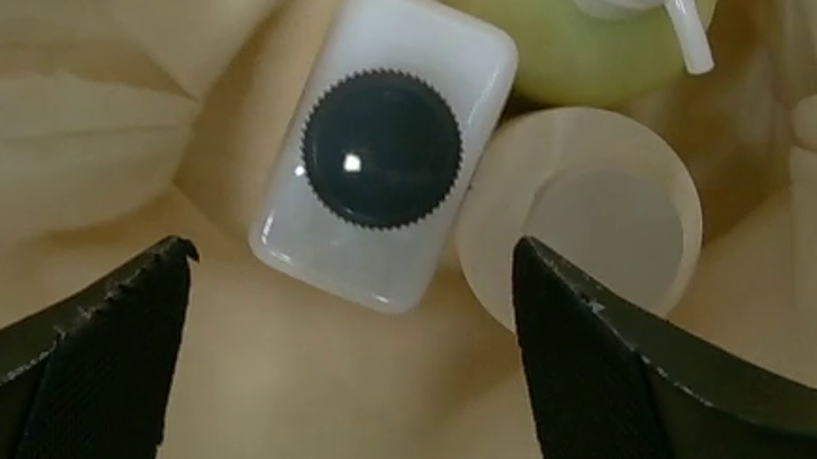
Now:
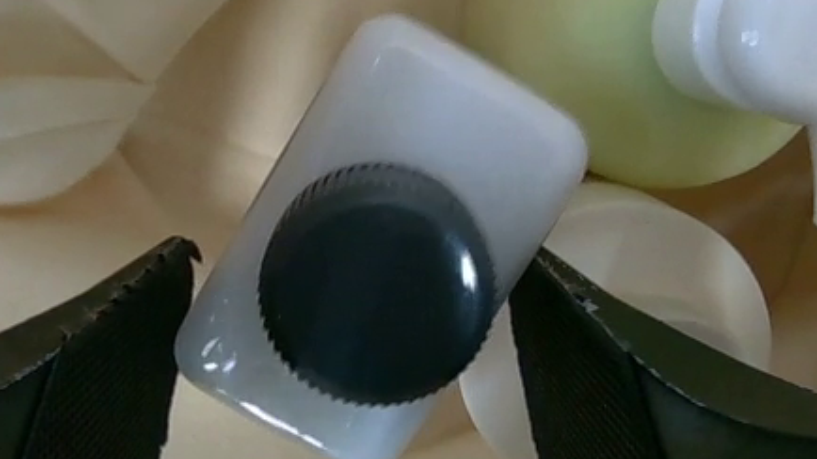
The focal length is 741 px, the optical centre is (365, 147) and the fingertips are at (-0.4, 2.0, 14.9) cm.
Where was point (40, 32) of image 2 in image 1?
[110, 49]
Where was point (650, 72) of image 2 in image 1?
[567, 7]
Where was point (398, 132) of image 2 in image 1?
[382, 49]
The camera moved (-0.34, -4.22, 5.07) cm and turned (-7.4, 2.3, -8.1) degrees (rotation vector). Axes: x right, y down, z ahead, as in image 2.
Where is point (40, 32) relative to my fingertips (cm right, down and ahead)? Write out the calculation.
Match in image 1: (110, 49)
Lens distortion: small
Corrected for the turn = (110, 49) rotated by (7.4, -2.3, 8.1) degrees = (92, -92)
Parallax in y = -92 - 32 = -124 px
Pixels from centre = -92 - 147 = -239 px
Depth = (focal length · move down - pixels from centre · move ahead) / parallax = (741 · (-4.22) - (-239) · 5.07) / (-124) = (-3127.02 - (-1211.73)) / (-124) = -1915.29 / (-124) = 15.4 cm
Right of the camera = (x - centre x) · depth / focal length = (40 - 365) · 15.4 / 741 = -6.8 cm
Down from the camera = (y - centre y) · depth / focal length = (32 - 147) · 15.4 / 741 = -2.4 cm
Offset = (right, down, depth) - fingertips = (-6.8, -2.4, 15.4) - (-0.4, 2.0, 14.9) = (-6.4, -4.4, 0.5) cm
Between the fingers? no
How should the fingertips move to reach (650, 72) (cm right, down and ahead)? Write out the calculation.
Match in image 1: (567, 7)
Lens distortion: small
Corrected for the turn = (567, 7) rotated by (7.4, -2.3, 8.1) degrees = (566, -64)
Parallax in y = -64 - 72 = -136 px
Pixels from centre = -64 - 147 = -211 px
Depth = (focal length · move down - pixels from centre · move ahead) / parallax = (741 · (-4.22) - (-211) · 5.07) / (-136) = (-3127.02 - (-1069.77)) / (-136) = -2057.25 / (-136) = 15.1 cm
Right of the camera = (x - centre x) · depth / focal length = (650 - 365) · 15.1 / 741 = 5.8 cm
Down from the camera = (y - centre y) · depth / focal length = (72 - 147) · 15.1 / 741 = -1.5 cm
Offset = (right, down, depth) - fingertips = (5.8, -1.5, 15.1) - (-0.4, 2.0, 14.9) = (6.2, -3.5, 0.2) cm
Between the fingers? no
